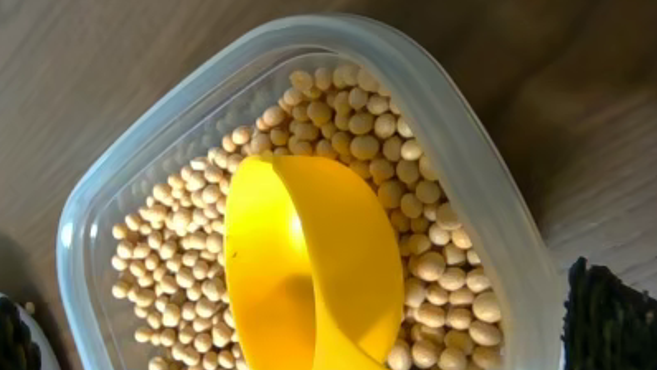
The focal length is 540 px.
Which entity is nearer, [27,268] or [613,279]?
[613,279]

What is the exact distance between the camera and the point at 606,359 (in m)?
0.090

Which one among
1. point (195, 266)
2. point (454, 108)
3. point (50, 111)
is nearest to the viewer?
point (454, 108)

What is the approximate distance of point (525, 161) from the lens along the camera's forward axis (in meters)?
0.175

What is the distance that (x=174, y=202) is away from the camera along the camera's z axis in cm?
19.1

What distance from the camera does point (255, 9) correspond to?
223 millimetres

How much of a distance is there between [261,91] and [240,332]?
7.4cm

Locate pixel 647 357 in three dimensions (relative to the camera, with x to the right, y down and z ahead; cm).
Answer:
(4.4, 2.4, 8.0)

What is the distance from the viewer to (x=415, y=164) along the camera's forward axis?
142 millimetres

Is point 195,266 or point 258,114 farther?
point 195,266

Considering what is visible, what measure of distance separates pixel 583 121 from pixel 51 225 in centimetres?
30.1

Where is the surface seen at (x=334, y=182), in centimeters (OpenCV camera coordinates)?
(0.1, -0.1, 13.8)

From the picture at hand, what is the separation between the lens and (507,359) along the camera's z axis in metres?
0.113

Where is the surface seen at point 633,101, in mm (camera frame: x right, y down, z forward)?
(86, -24, 158)

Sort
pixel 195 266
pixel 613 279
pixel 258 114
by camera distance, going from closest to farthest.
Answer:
pixel 613 279, pixel 258 114, pixel 195 266

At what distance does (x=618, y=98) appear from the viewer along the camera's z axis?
0.524 ft

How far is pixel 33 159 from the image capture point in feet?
1.082

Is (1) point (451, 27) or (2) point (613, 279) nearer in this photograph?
(2) point (613, 279)

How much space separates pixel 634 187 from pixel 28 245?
344 millimetres

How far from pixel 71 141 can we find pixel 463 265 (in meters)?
0.251

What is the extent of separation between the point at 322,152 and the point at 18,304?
0.971 feet

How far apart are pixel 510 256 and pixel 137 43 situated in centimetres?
22.2

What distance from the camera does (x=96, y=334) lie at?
0.628 feet
